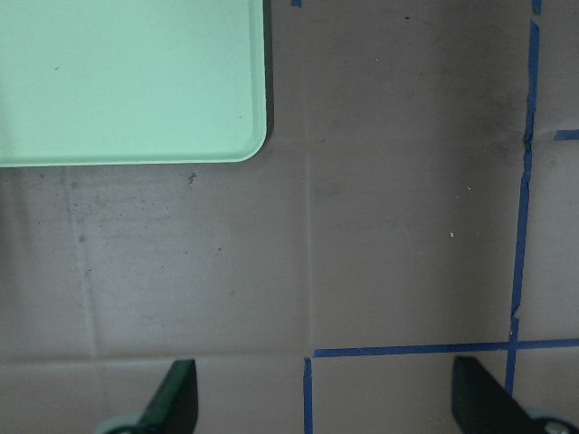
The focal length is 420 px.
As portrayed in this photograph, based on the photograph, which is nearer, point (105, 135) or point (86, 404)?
point (105, 135)

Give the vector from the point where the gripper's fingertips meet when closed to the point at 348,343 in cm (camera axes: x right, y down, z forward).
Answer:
(5.1, 8.9, 32.4)

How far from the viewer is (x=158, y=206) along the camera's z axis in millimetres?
448

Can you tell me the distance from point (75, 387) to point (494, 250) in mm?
508

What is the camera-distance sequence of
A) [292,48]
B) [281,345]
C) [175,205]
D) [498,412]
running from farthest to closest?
[281,345], [175,205], [292,48], [498,412]

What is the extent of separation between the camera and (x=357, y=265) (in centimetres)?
46.5

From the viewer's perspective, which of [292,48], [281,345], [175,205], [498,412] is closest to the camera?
[498,412]

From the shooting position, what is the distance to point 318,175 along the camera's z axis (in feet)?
1.458

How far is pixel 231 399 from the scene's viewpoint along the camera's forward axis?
496 mm

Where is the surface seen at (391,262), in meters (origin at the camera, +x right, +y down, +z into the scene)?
(0.107, 0.054, 0.465)

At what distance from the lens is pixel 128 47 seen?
16.28 inches

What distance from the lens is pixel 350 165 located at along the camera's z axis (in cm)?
44.3

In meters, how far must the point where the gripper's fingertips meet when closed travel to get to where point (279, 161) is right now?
0.305

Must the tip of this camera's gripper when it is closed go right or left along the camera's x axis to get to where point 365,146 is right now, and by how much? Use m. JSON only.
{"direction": "right", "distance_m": 0.064}

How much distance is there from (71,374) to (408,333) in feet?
1.300

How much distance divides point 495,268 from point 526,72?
0.210 metres

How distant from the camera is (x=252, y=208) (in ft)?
1.478

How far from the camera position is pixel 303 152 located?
439 millimetres

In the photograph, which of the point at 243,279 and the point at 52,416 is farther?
the point at 52,416

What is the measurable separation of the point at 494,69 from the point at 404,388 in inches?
14.56

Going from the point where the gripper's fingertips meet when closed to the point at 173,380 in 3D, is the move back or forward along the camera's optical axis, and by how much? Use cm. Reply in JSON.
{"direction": "back", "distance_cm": 3.2}

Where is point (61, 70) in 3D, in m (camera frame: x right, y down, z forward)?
(-0.233, -0.144, 0.416)

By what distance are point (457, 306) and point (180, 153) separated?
35.0cm

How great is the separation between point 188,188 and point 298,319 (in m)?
0.191

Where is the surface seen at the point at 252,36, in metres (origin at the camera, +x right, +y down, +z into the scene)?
(-0.042, -0.176, 0.413)

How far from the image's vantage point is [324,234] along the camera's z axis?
458 millimetres

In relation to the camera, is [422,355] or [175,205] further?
[422,355]
